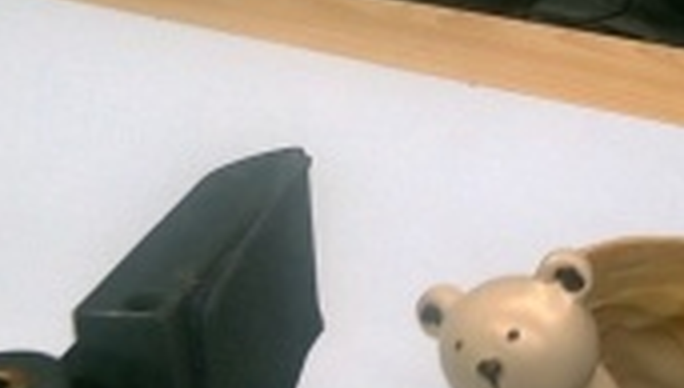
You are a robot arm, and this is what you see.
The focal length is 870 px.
(1) Figure out whether the spot at pixel x=86, y=158 or the spot at pixel x=74, y=70 is nearer the camera.
Solution: the spot at pixel x=86, y=158
(2) What distance separates the spot at pixel x=494, y=154 from the camera?
Solution: 35.5cm
(3) Looking at this photo, what's the depth of the spot at pixel x=14, y=322?
Solution: 32.7cm
(4) Estimate the camera's range to the spot at pixel x=74, y=122.
Solution: 43.2cm
